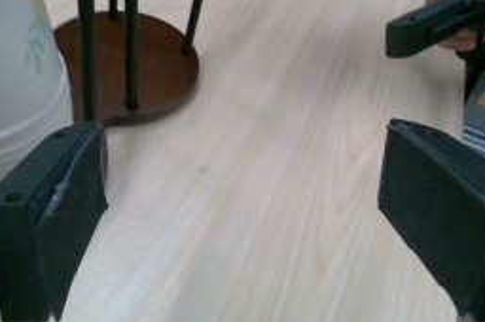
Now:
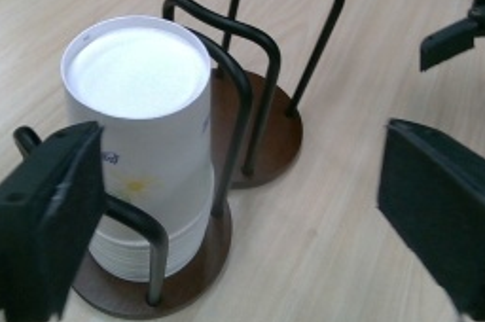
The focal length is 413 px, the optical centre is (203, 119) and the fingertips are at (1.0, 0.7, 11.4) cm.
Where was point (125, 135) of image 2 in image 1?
out of view
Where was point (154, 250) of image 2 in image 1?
out of view
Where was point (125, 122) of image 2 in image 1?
out of view
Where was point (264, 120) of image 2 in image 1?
[135, 31]
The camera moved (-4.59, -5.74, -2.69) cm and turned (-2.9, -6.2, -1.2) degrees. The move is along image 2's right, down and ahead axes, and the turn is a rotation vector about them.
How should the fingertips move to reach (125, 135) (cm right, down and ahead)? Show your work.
Match in image 1: out of view, so can't triangulate
Depth ≈ 13.7 cm
Right of the camera = (x - centre x) * depth / focal length = (125 - 203) * 13.7 / 413 = -2.6 cm
Down from the camera = (y - centre y) * depth / focal length = (135 - 119) * 13.7 / 413 = 0.5 cm
From the fingertips = (right, down, depth) - fingertips = (-2.6, 0.5, 13.7) - (1.0, 0.7, 11.4) = (-3.6, -0.2, 2.3) cm
Between the fingers? no
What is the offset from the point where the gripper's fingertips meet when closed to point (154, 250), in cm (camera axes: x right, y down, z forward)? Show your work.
Match in image 1: out of view, so can't triangulate
Depth ≈ 14.7 cm
Right of the camera = (x - centre x) * depth / focal length = (154 - 203) * 14.7 / 413 = -1.7 cm
Down from the camera = (y - centre y) * depth / focal length = (250 - 119) * 14.7 / 413 = 4.7 cm
From the fingertips = (right, down, depth) - fingertips = (-1.7, 4.7, 14.7) - (1.0, 0.7, 11.4) = (-2.7, 4.0, 3.3) cm
Between the fingers? no
